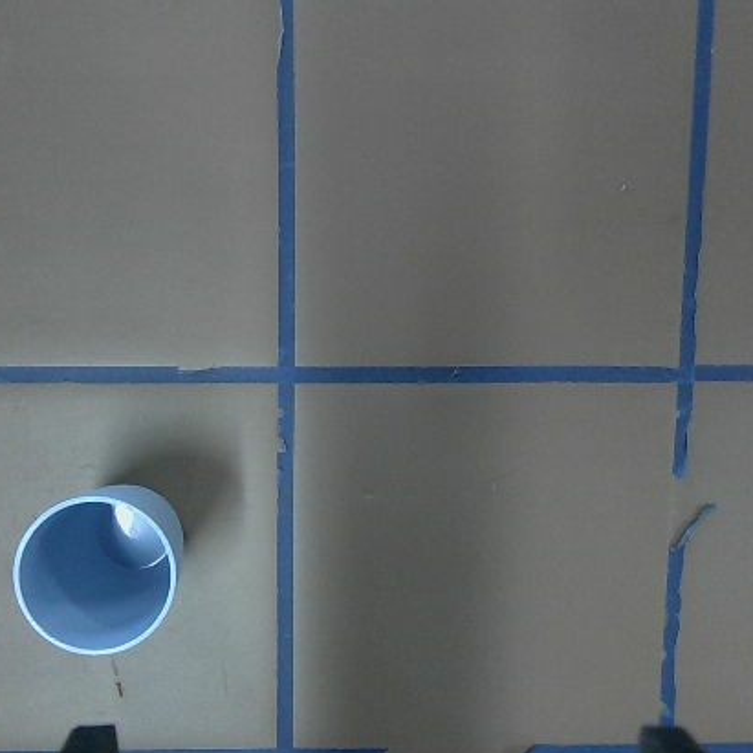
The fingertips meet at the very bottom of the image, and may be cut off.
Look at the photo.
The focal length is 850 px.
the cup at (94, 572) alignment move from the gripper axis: Left: 137 mm, down: 55 mm.
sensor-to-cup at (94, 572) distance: 500 mm.
